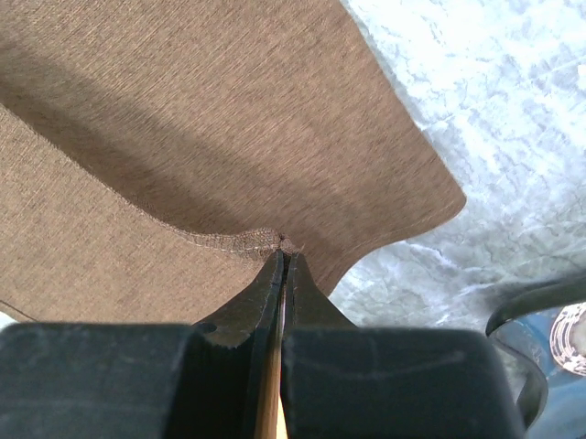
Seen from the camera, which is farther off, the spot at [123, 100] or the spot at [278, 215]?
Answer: the spot at [278, 215]
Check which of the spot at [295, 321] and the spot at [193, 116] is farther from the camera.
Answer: the spot at [193, 116]
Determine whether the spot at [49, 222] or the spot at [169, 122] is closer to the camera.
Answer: the spot at [169, 122]
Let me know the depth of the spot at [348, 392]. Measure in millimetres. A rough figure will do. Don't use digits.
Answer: thirty millimetres
